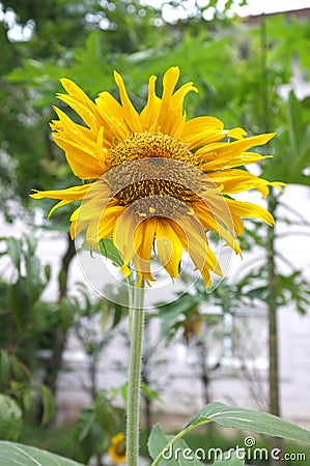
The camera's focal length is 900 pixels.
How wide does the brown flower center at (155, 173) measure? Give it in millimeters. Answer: I'd put it at 78 mm.
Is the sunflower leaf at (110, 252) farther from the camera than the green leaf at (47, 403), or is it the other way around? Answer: Farther: the green leaf
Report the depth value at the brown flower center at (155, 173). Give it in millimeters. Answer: The camera is 723 mm from the brown flower center at (155, 173).
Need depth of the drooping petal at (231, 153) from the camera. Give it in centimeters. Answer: About 76.1 cm from the camera.
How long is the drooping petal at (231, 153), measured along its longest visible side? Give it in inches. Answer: Maybe 2.6 in.
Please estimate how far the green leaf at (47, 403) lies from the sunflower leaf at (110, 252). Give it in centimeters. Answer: 96.3 cm
